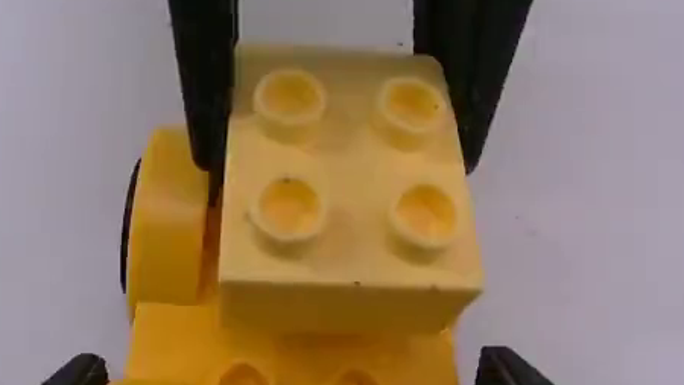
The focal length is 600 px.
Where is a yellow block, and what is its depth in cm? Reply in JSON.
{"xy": [348, 236], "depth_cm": 7.4}
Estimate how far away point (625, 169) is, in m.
0.159
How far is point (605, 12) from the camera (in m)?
0.205
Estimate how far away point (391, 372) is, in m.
0.090
